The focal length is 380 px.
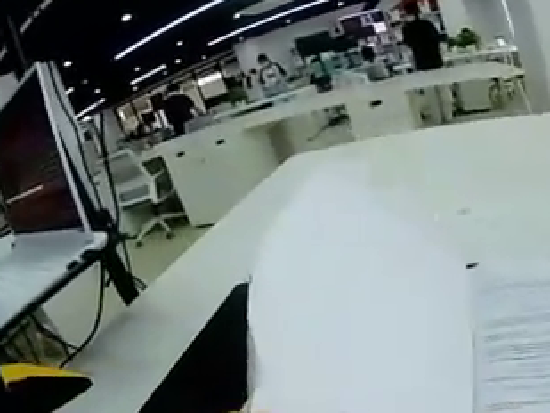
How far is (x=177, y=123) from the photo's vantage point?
464.1 centimetres

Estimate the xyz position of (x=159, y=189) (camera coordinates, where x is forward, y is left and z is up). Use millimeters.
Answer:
(3165, 998, 161)

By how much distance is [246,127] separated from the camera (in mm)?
2668

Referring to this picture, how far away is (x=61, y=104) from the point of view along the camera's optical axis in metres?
0.412

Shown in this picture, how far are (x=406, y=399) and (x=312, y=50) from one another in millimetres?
5877

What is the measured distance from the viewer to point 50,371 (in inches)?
5.89

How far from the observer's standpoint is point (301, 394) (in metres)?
0.275

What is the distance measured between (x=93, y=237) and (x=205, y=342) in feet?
0.642

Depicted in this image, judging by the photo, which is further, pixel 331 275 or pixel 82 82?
pixel 82 82

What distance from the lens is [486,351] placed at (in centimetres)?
23.9

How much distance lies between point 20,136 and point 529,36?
9.632 ft

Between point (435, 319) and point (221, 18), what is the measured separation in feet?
19.461

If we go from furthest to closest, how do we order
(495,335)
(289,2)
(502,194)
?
(289,2) > (502,194) > (495,335)

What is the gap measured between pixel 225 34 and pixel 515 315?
5.949 metres

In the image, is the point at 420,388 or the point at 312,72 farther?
the point at 312,72

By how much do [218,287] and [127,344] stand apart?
0.147 metres

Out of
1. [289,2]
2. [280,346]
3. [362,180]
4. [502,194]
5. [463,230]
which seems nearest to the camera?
[280,346]

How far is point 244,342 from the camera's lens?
37.1 cm

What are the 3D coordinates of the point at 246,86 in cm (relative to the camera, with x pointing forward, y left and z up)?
(559.2, 40.8, 186.1)

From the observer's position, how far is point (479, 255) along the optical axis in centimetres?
37.3

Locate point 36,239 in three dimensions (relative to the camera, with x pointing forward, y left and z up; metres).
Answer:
(0.531, 0.392, -0.044)

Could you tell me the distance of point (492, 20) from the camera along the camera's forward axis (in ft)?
16.690

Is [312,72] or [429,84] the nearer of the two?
[429,84]
